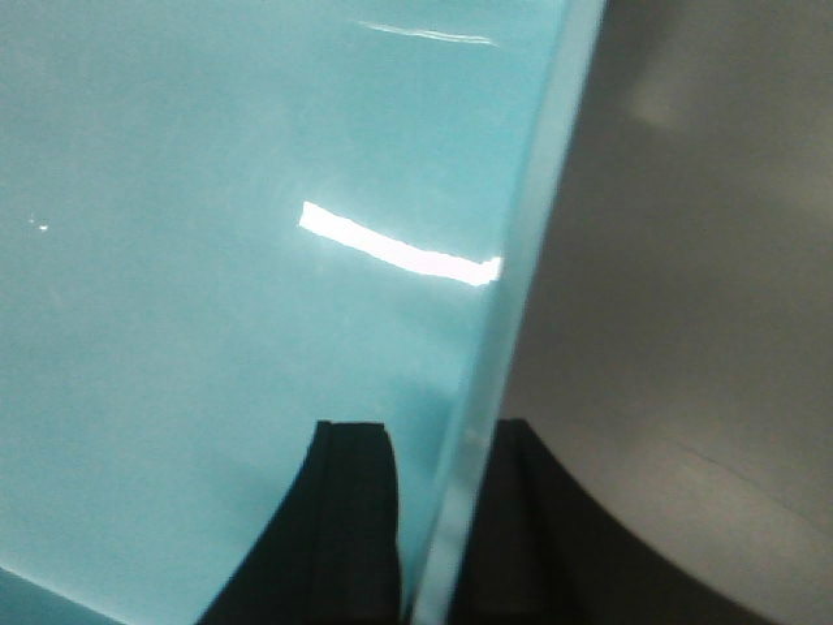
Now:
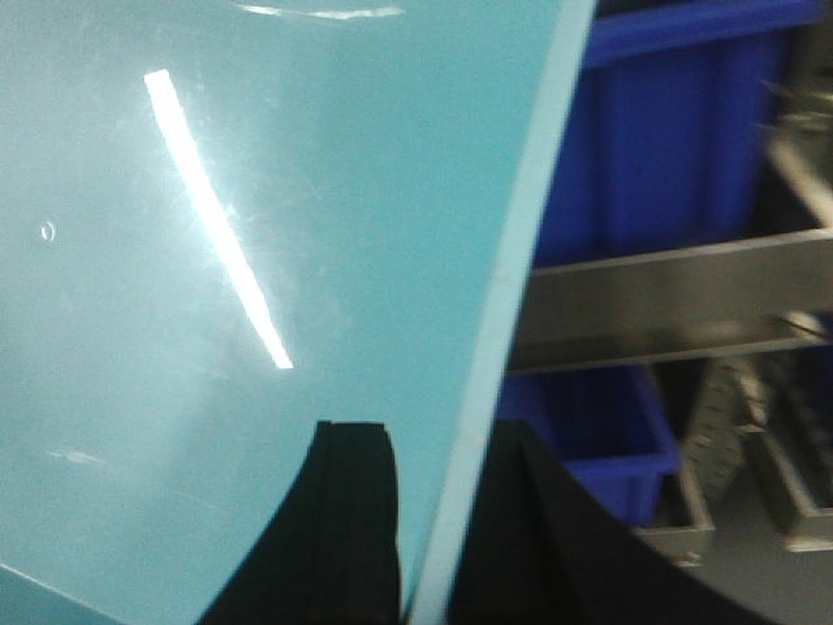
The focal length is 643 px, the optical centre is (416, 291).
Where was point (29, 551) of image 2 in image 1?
[13, 542]
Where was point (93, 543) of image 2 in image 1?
[78, 535]
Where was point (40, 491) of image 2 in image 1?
[23, 482]
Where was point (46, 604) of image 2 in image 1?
[31, 596]
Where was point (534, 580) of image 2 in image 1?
on the gripper
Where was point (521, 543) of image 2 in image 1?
on the gripper
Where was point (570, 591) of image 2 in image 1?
on the gripper
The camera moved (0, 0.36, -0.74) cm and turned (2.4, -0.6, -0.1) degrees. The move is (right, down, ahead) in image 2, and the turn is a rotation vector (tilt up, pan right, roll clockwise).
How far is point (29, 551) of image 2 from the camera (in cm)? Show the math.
Same point in image 1: (13, 542)
Lens distortion: small
Without the rotation = (13, 542) rotated by (-2.4, 0.6, 0.1) degrees = (15, 571)
Disparity in y = 571 - 551 = 20 px
Pixels from centre = 571 - 291 = 280 px
Depth = (focal length × move down - pixels from centre × move ahead) / disparity = (643 × 0.36 - 280 × (-0.74)) / 20 = (231.48 - (-207.2)) / 20 = 438.68 / 20 = 21.9 cm
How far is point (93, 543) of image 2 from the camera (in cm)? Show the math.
Same point in image 1: (78, 535)
Lens distortion: small
Without the rotation = (78, 535) rotated by (-2.4, 0.6, 0.1) degrees = (80, 564)
Disparity in y = 564 - 543 = 21 px
Pixels from centre = 564 - 291 = 273 px
Depth = (focal length × move down - pixels from centre × move ahead) / disparity = (643 × 0.36 - 273 × (-0.74)) / 21 = (231.48 - (-202.02)) / 21 = 433.5 / 21 = 20.6 cm
